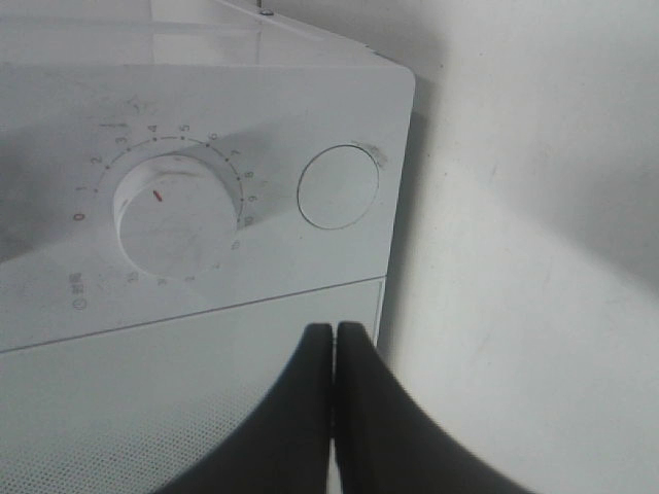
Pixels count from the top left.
Q1. How far into the scene is the spot at (23, 320), counting from the camera?
A1. Roughly 0.174 m.

Q2. Estimate depth: the spot at (613, 408).
A2. Roughly 0.153 m.

Q3. So which is further, the spot at (62, 303) or the spot at (342, 344)?
A3. The spot at (62, 303).

